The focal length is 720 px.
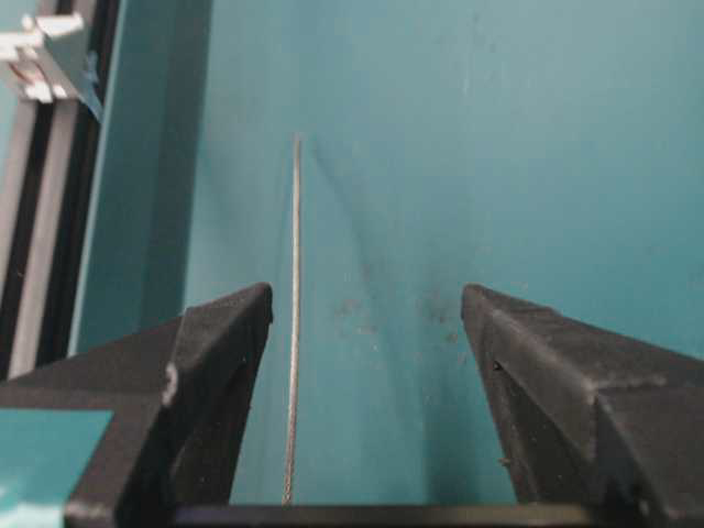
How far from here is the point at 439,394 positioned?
0.744 feet

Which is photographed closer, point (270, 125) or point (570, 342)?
point (570, 342)

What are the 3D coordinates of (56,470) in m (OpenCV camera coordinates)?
(-0.027, 0.018, 0.067)

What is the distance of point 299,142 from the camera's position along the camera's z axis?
0.841ft

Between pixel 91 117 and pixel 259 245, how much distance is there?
0.068m

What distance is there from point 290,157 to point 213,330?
0.514ft

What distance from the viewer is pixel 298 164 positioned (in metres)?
0.253

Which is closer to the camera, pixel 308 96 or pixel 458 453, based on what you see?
pixel 458 453

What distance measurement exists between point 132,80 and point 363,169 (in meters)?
0.094

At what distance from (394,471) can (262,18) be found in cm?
17.5

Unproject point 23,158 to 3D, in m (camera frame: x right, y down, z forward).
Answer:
(-0.097, -0.035, 0.215)

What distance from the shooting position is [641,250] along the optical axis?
240 millimetres

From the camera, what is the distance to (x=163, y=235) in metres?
0.246

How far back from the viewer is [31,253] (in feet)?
0.679

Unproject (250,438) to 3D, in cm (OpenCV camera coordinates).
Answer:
(-3.0, 5.1, 22.4)

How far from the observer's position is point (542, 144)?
0.254 metres

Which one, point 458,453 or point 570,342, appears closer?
point 570,342

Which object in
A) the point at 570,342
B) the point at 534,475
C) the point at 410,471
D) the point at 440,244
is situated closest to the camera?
the point at 570,342

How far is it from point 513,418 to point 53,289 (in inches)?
5.56

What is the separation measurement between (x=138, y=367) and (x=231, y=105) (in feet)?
0.620

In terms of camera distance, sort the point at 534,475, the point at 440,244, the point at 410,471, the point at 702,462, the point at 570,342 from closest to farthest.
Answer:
the point at 702,462 → the point at 570,342 → the point at 534,475 → the point at 410,471 → the point at 440,244

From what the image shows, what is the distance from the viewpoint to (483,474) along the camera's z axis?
21.8cm

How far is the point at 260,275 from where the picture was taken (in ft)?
0.791
